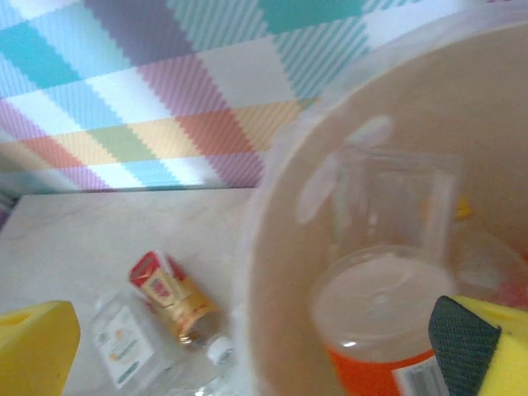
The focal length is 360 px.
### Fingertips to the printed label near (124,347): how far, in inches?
~17.0 in.

